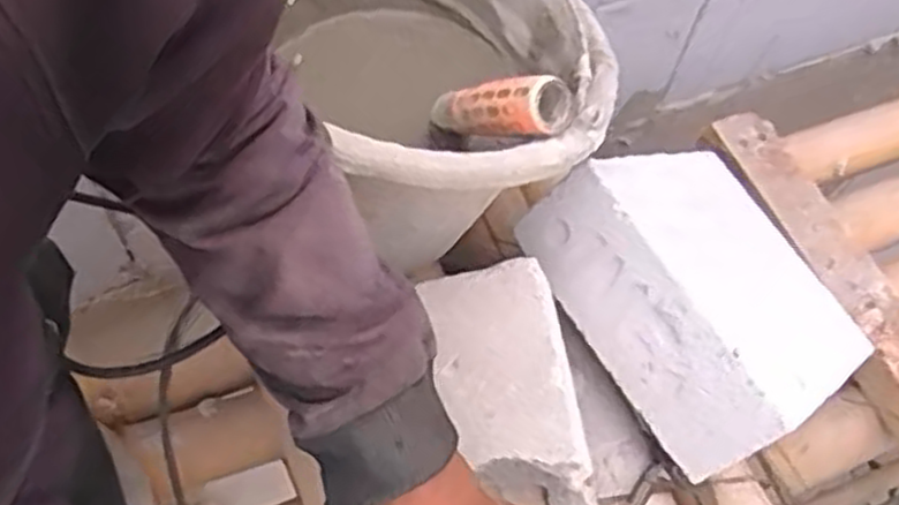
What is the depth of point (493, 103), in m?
0.49
